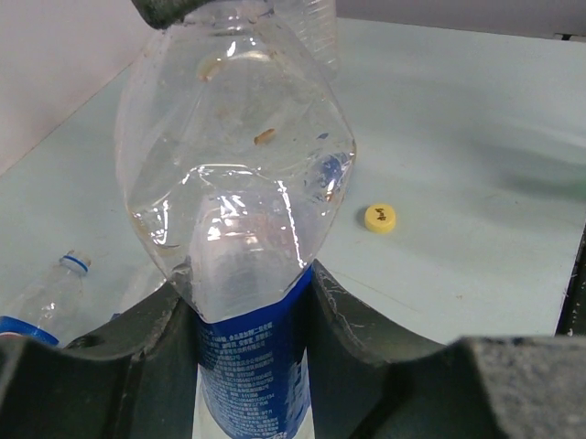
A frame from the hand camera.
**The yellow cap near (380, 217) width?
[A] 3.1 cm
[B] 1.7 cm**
[A] 3.1 cm

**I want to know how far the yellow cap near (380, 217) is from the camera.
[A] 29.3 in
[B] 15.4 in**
[B] 15.4 in

